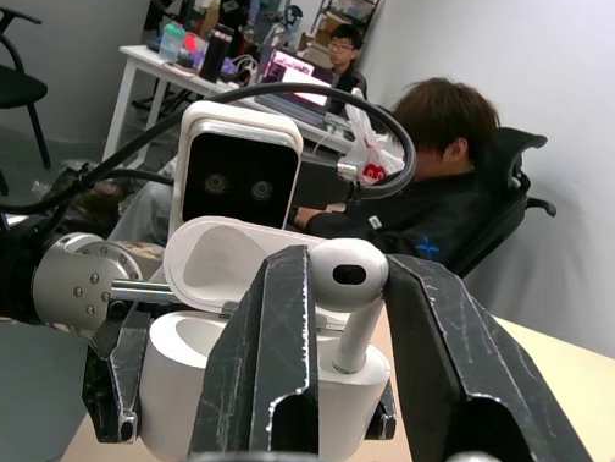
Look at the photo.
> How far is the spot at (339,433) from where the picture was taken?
About 4.5 inches from the camera.
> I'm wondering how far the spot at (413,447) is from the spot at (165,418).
Around 2.5 inches, point to point.
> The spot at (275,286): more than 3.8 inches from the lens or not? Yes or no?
No
